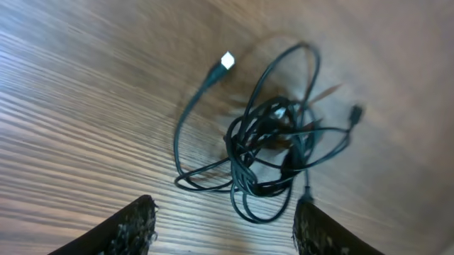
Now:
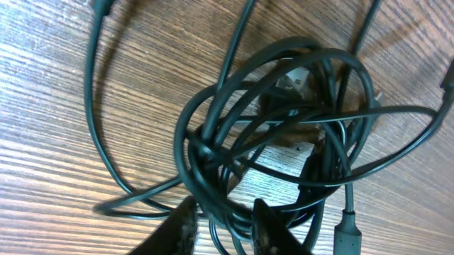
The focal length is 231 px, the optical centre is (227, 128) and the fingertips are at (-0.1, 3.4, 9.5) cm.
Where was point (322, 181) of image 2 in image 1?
[292, 168]
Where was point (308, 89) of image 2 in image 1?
[284, 119]
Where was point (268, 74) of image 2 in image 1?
[266, 111]
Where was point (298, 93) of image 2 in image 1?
[279, 121]
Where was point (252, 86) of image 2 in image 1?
[259, 117]
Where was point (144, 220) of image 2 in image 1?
[189, 192]
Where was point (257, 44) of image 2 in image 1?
[264, 98]
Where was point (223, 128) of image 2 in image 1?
[247, 136]
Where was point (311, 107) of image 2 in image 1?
[286, 128]
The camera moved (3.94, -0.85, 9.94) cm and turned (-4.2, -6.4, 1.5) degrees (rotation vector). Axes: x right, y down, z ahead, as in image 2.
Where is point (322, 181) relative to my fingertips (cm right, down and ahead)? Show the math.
Match in image 1: (292, 168)
Lens distortion: small
Without the rotation = (292, 168) rotated by (4.2, 6.4, -1.5) degrees = (321, 150)
Shift in y = 150 - 181 = -31 px
Pixels from centre = 150 - 128 = 22 px
Depth = (focal length · move down - pixels from centre · move ahead) / shift = (231 · (-0.85) - 22 · 9.94) / (-31) = (-196.35 - 218.68) / (-31) = -415.03 / (-31) = 13.4 cm
Right of the camera = (x - centre x) · depth / focal length = (322 - 227) · 13.4 / 231 = 5.5 cm
Down from the camera = (y - centre y) · depth / focal length = (181 - 128) · 13.4 / 231 = 3.1 cm
Offset = (right, down, depth) - fingertips = (5.5, 3.1, 13.4) - (-0.1, 3.4, 9.5) = (5.6, -0.3, 3.9) cm
Would closing now pinch that exact spot? no
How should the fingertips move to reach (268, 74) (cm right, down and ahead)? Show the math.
Match in image 1: (266, 111)
Lens distortion: small
Without the rotation = (266, 111) rotated by (4.2, 6.4, -1.5) degrees = (293, 92)
Shift in x = 293 - 268 = 25 px
Pixels from centre = 293 - 227 = 66 px
Depth = (focal length · move right - pixels from centre · move ahead) / shift = (231 · 3.94 - 66 · 9.94) / 25 = (910.14 - 656.04) / 25 = 254.1 / 25 = 10.2 cm
Right of the camera = (x - centre x) · depth / focal length = (268 - 227) · 10.2 / 231 = 1.8 cm
Down from the camera = (y - centre y) · depth / focal length = (74 - 128) · 10.2 / 231 = -2.4 cm
Offset = (right, down, depth) - fingertips = (1.8, -2.4, 10.2) - (-0.1, 3.4, 9.5) = (1.9, -5.8, 0.7) cm
Would closing now pinch that exact spot? no
